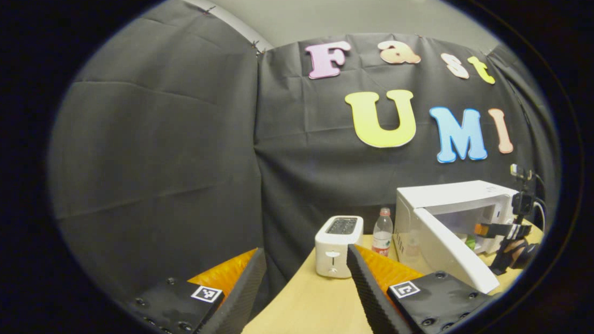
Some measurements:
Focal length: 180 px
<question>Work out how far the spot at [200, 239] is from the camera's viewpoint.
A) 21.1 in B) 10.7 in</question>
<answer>A</answer>
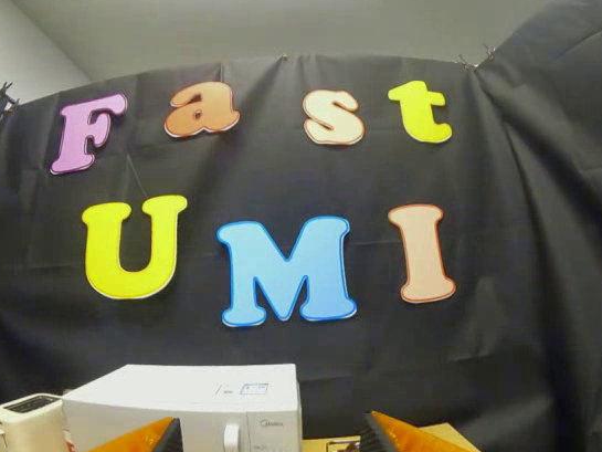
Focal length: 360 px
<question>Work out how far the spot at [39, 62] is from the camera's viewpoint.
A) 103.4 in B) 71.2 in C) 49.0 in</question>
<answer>B</answer>
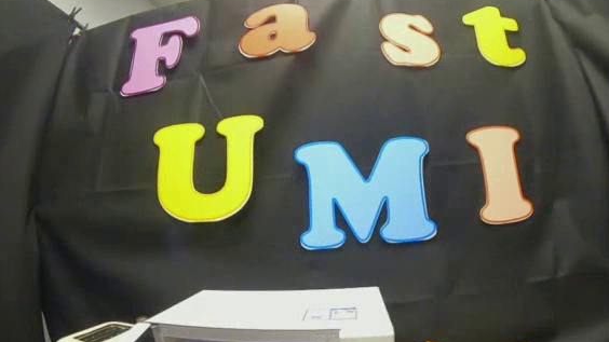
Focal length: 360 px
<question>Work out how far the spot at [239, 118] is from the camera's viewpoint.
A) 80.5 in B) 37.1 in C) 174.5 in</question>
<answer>B</answer>
